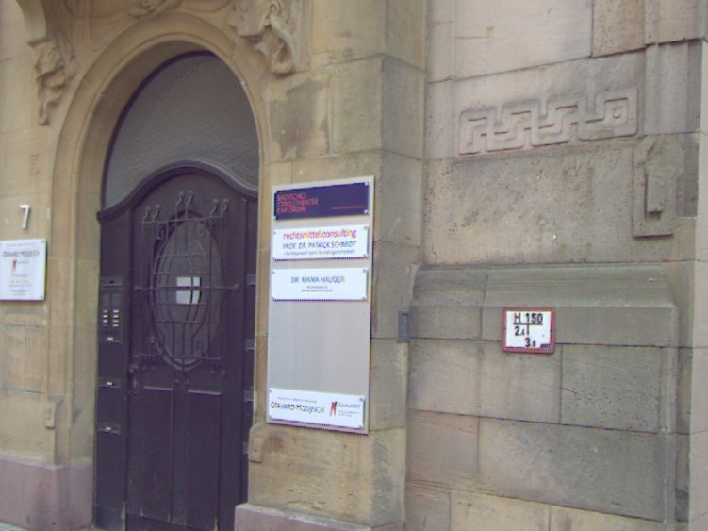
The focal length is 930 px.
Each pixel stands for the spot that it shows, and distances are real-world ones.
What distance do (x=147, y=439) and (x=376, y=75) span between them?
8.89 feet

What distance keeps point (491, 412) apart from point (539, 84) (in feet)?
4.95

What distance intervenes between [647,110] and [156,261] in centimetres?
364

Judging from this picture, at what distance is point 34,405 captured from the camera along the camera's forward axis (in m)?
5.96

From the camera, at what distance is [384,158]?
466cm

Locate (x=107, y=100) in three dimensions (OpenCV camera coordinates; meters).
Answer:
(-1.63, -1.05, 6.05)

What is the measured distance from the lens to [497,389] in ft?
14.6

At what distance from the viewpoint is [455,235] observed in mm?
4755

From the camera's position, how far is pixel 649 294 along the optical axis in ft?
13.5

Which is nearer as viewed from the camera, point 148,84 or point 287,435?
point 287,435

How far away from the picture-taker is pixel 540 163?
4.49m

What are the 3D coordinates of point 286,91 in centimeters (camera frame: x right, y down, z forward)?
(-37, -87, 491)

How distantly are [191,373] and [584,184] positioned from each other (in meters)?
2.60

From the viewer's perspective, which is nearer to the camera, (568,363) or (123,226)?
(568,363)

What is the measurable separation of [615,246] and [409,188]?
108 cm

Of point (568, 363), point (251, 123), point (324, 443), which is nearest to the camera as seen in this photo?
point (568, 363)

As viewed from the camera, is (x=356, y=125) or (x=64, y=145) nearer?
(x=356, y=125)

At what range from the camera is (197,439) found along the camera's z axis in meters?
5.55

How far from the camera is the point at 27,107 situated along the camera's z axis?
6229 mm

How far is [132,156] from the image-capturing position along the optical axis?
6563 millimetres

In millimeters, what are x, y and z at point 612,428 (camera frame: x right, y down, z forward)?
(1093, 675, 4122)

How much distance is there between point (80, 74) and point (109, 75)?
19 cm

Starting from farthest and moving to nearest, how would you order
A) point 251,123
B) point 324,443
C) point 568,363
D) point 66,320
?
1. point 66,320
2. point 251,123
3. point 324,443
4. point 568,363
